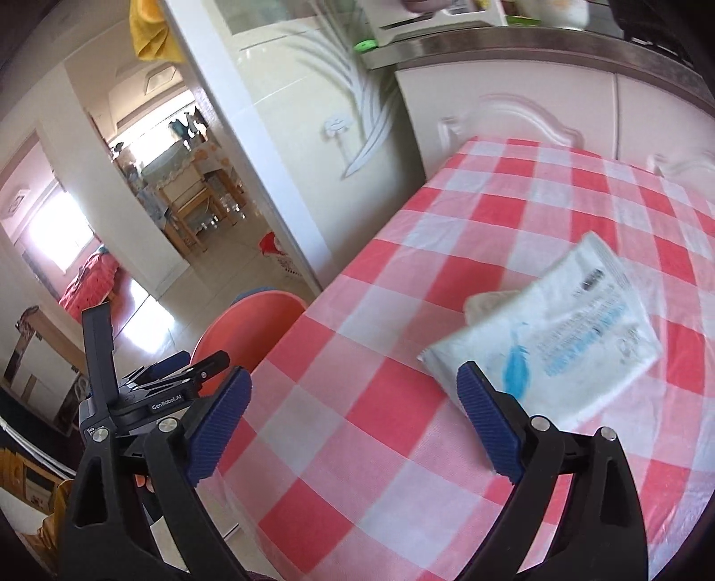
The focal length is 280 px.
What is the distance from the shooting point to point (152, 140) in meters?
3.293

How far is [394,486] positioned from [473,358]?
0.309ft

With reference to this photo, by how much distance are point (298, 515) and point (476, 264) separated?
0.248 meters

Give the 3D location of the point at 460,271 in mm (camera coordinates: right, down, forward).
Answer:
(95, -18, 230)

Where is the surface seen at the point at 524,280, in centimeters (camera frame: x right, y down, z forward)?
(14.2, -0.9, 19.7)

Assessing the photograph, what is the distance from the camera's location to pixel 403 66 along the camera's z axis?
0.377 metres

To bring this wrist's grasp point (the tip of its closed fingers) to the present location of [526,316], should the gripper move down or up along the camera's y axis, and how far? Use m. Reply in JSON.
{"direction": "up", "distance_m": 0.022}

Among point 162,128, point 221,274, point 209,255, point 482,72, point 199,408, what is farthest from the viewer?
point 162,128

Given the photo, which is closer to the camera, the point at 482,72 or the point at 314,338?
the point at 314,338

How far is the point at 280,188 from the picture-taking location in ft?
1.334

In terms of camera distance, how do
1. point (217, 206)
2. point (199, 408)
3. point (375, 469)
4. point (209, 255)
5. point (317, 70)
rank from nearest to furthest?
1. point (199, 408)
2. point (375, 469)
3. point (317, 70)
4. point (209, 255)
5. point (217, 206)

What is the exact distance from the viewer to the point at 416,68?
0.369 metres

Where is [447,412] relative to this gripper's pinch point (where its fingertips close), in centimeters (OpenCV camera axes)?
(6.0, 4.2, 3.0)

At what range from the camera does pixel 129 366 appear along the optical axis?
146.1 centimetres

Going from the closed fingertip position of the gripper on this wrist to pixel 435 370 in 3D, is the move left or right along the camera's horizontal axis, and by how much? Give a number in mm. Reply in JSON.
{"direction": "right", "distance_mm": 47}

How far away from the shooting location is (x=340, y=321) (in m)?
0.246

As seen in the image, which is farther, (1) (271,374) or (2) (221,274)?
(2) (221,274)

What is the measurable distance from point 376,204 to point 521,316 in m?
0.536

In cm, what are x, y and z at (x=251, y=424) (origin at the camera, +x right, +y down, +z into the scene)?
(-8.9, 11.5, 20.6)

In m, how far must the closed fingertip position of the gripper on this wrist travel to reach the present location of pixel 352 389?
0.077

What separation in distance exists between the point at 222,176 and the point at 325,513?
105.47 inches

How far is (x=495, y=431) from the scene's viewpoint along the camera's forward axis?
73mm

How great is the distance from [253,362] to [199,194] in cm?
204.5

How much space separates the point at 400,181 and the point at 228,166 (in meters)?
2.235

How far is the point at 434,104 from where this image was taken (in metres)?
0.413

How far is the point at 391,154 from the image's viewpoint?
59.1cm
